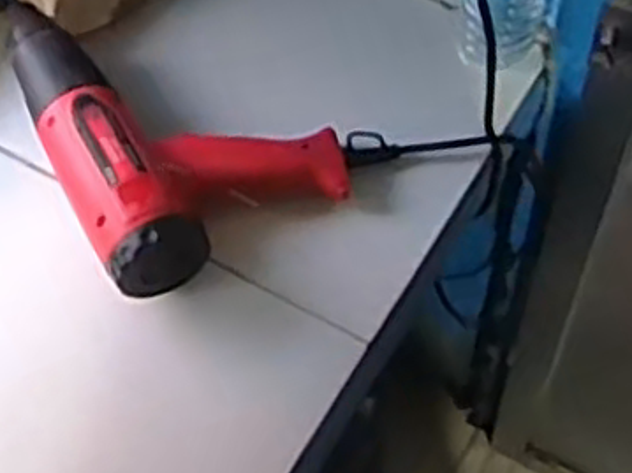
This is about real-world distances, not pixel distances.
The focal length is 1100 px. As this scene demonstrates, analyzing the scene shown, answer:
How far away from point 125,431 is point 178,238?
13.3cm

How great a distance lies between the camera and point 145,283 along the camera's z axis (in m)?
0.724

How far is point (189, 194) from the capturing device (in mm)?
746

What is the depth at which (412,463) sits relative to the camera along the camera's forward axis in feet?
4.778

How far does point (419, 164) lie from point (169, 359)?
0.744ft

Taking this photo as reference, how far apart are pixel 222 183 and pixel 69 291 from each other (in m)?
0.127

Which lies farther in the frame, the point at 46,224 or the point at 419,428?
the point at 419,428

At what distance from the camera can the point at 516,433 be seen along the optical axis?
144.1 centimetres

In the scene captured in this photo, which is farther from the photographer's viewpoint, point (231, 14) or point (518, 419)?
point (518, 419)

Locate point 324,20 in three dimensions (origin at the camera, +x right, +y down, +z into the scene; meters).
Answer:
(0.007, -0.171, 0.871)

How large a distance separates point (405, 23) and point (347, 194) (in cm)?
16.7

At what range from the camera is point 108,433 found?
72.6 cm

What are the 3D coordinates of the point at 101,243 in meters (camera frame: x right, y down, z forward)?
(-0.142, 0.005, 0.732)

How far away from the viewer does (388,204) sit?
30.89 inches

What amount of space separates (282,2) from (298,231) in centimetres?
21.4

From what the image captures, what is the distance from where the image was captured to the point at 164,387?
29.00 inches

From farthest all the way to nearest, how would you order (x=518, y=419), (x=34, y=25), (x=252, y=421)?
1. (x=518, y=419)
2. (x=34, y=25)
3. (x=252, y=421)

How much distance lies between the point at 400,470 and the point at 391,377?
0.124 m

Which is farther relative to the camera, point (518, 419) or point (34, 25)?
point (518, 419)

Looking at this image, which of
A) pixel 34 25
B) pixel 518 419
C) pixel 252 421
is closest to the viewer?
pixel 252 421

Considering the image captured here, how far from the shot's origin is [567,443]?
1.397 m

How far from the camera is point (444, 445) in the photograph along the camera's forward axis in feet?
4.838

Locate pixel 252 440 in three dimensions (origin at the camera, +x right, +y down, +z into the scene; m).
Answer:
(-0.042, 0.136, 0.730)
